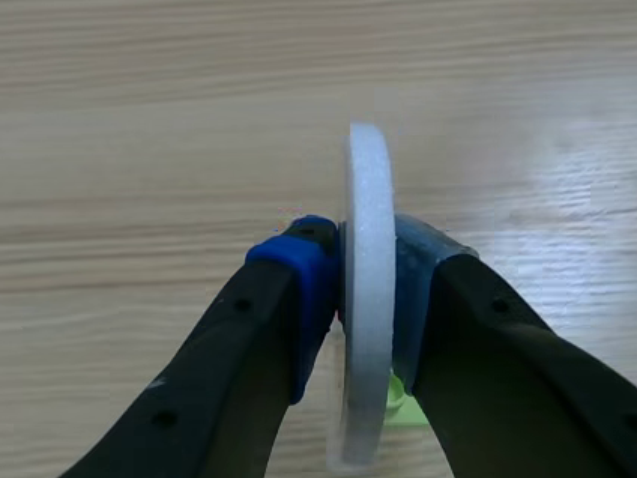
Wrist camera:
- Estimate the distance from the camera to the white leaf card near x=365, y=209. Report lengths in m.
- About 0.103 m
- In terms of depth, which comes first from the camera: pixel x=440, y=286 or pixel x=463, y=63?
- Pixel x=440, y=286
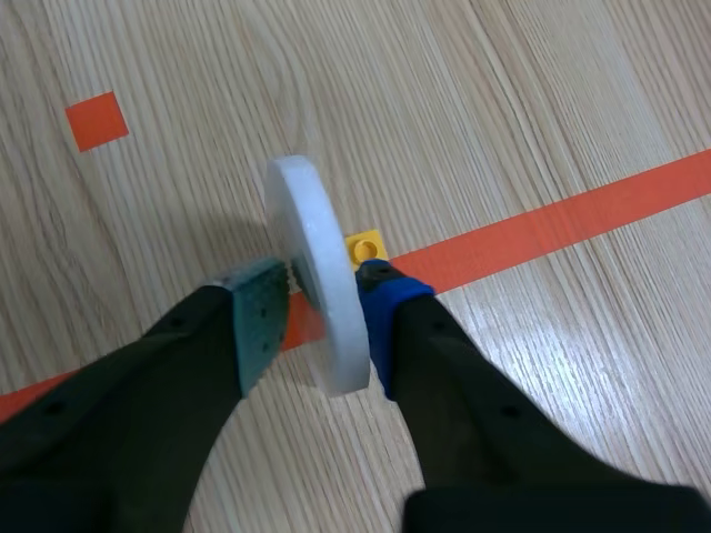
- Estimate the distance from the camera to the leaf plaque near x=306, y=222. Report lengths in m.
- About 0.092 m
- In terms of depth, which comes first from the camera: pixel x=386, y=289 or pixel x=369, y=505?
- Pixel x=386, y=289
